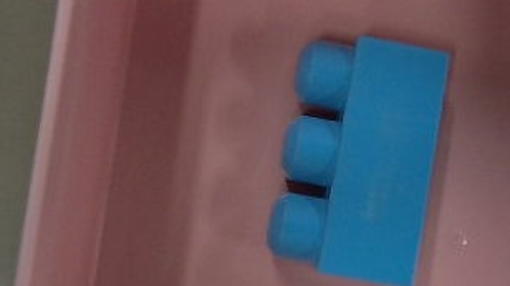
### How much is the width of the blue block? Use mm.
65

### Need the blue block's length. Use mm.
103

